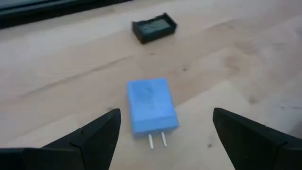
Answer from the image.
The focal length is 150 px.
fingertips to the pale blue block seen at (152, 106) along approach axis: 5 cm
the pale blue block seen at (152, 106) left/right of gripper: Left
